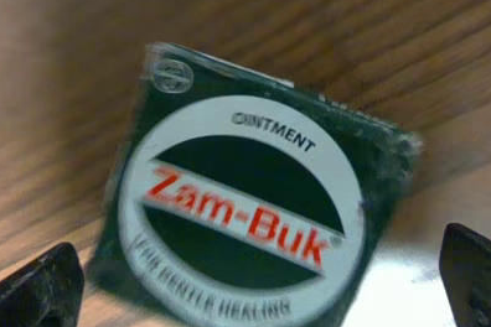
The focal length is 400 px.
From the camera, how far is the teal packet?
93 mm
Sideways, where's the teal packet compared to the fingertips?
Right by 2 mm
